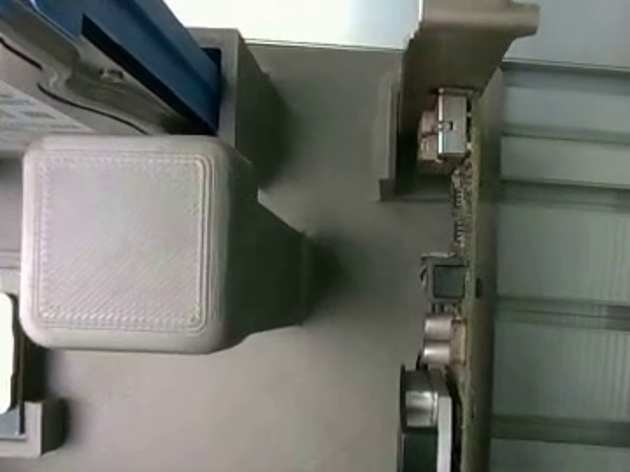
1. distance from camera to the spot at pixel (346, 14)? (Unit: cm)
The camera is 24.1cm from the spot at pixel (346, 14).
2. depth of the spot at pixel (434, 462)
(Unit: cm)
14.7cm or so.
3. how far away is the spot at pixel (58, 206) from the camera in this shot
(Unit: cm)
That's 9.3cm.
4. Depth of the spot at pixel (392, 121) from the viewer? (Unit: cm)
Approximately 19.1cm.
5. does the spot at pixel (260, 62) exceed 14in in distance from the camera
Nope.
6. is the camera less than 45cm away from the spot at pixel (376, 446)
Yep.
